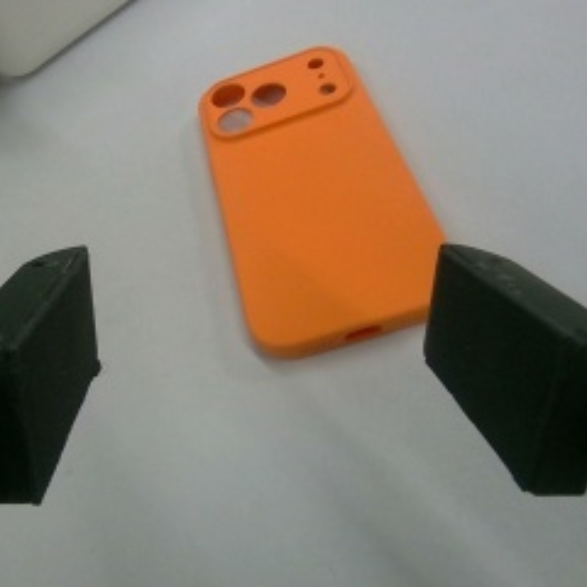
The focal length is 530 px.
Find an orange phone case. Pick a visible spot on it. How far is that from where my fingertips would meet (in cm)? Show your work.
Where the fingertips would meet: at (265, 334), depth ≈ 11.2 cm
Orange phone case: at (331, 226), depth ≈ 19.3 cm
Ahead = object depth - fingertip depth = 19.3 - 11.2 = 8.1 cm
Right of the fingertips ≈ 3.0 cm
Down from the fingertips ≈ -3.3 cm
Straight-line distance = sqrt(ahead^2 + right^2 + down^2) = sqrt(8.1^2 + 3.0^2 + (-3.3)^2) = 9.2 cm
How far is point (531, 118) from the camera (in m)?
0.207
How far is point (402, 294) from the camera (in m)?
0.174
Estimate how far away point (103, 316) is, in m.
0.218
